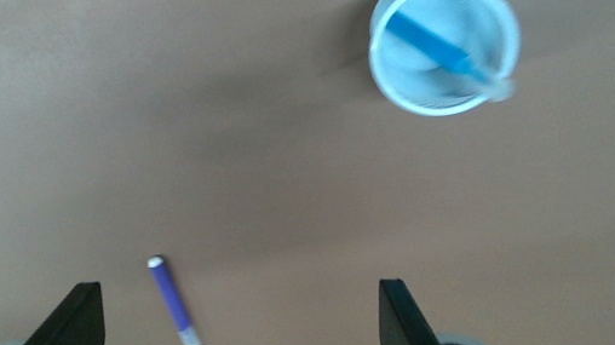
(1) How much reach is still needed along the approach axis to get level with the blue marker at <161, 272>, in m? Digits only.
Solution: 0.344
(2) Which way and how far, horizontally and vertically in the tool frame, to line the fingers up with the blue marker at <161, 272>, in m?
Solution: left by 0.110, down by 0.154
